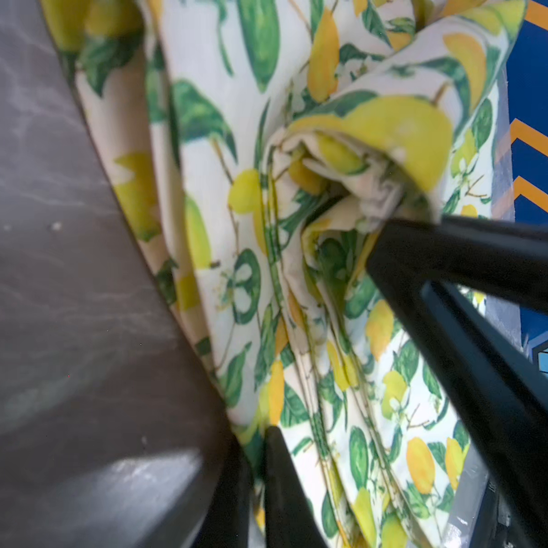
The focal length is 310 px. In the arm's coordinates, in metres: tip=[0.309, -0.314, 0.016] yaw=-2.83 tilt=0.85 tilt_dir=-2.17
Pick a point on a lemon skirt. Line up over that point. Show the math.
Lemon skirt: pixel (303, 284)
Where the gripper would land: (240, 437)
Error right in the picture ≈ 0.009 m
Error up in the picture ≈ 0.047 m
Picture right, in the arm's axes = (cos(yaw), sin(yaw)) = (cos(-2.83), sin(-2.83)) = (-0.952, -0.307)
Picture up, in the arm's axes = (-sin(yaw), cos(yaw)) = (0.307, -0.952)
Move = error right · picture right + error up · picture up = 0.009 · (-0.952, -0.307) + 0.047 · (0.307, -0.952) = (0.006, -0.048) m
Goal = tip + move = (0.309, -0.314) + (0.006, -0.048) = (0.315, -0.362) m
Length of the move = √(0.006² + (-0.048)²) = 0.048 m
Lined up to begin with (within 0.02 m)? 0.048 ≥ 0.02, so no
